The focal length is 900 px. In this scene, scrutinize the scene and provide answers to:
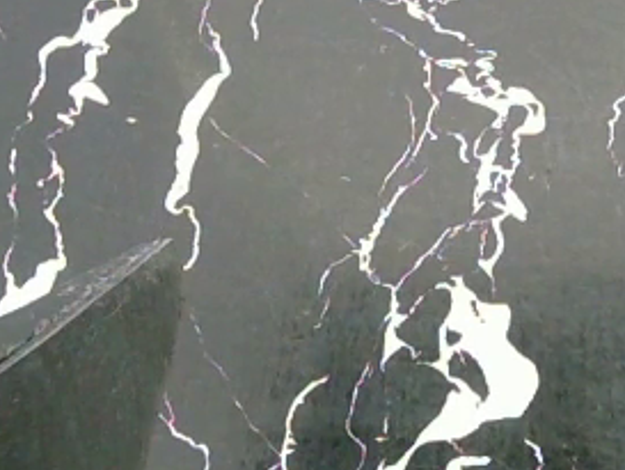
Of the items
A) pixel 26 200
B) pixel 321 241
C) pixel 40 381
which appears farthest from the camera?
pixel 26 200

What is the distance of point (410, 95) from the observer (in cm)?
26.6

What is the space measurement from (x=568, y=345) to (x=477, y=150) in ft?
0.206

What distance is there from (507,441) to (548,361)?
0.023 m

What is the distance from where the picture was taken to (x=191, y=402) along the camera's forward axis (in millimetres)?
236

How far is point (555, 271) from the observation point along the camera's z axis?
0.233m

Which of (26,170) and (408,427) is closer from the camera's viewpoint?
(408,427)

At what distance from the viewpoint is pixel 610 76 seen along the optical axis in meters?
0.256

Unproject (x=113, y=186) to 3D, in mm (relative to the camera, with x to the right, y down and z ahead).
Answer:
(-56, -14, 269)

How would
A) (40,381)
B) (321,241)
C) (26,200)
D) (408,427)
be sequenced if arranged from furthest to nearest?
(26,200), (321,241), (408,427), (40,381)

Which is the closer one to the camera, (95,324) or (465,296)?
(95,324)

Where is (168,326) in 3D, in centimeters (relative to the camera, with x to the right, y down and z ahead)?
(-2.2, 1.4, 15.0)

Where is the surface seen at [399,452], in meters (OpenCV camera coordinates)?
(0.022, 0.053, 0.220)

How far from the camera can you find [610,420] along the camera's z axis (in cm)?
21.4

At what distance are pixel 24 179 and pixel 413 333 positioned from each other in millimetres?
125

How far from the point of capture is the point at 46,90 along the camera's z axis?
11.40 inches

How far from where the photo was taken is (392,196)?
0.826 ft

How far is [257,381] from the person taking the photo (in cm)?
23.5

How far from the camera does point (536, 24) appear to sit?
0.269 metres

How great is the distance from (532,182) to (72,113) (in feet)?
0.463

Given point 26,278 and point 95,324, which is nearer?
point 95,324

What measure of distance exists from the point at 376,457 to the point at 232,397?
40 millimetres

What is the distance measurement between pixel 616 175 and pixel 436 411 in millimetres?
83
